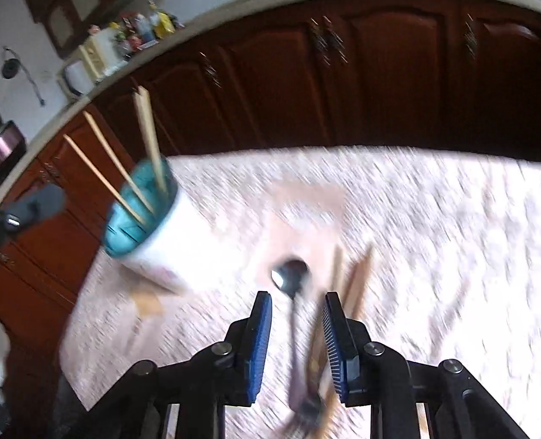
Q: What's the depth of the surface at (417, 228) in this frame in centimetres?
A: 24.3 cm
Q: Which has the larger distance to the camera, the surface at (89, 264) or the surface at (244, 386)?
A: The surface at (89, 264)
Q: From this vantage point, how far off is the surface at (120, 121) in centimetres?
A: 111.0 cm
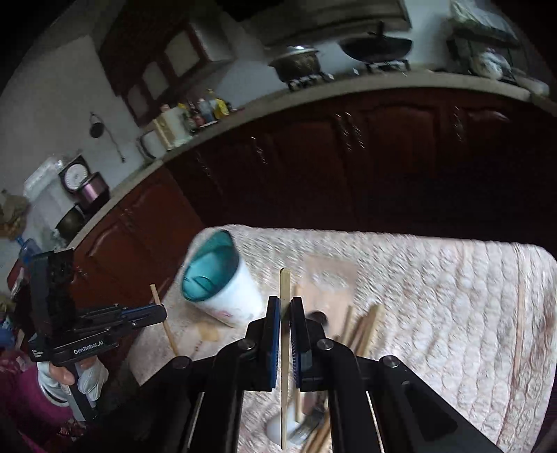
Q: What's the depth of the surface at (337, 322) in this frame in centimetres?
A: 30.7 cm
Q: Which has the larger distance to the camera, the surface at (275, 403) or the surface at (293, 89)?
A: The surface at (293, 89)
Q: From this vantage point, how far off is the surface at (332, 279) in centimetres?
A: 35.2 cm
